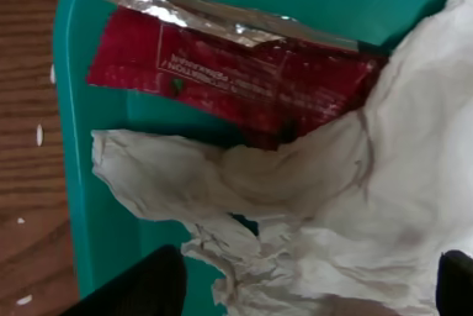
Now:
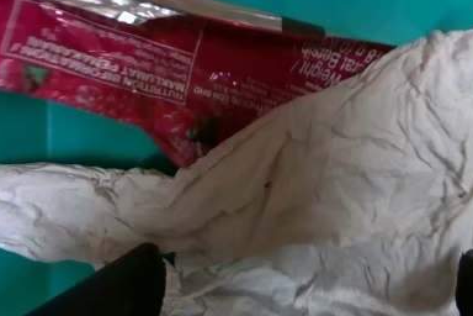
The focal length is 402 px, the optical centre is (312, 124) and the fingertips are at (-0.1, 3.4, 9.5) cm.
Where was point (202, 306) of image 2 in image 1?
[274, 264]
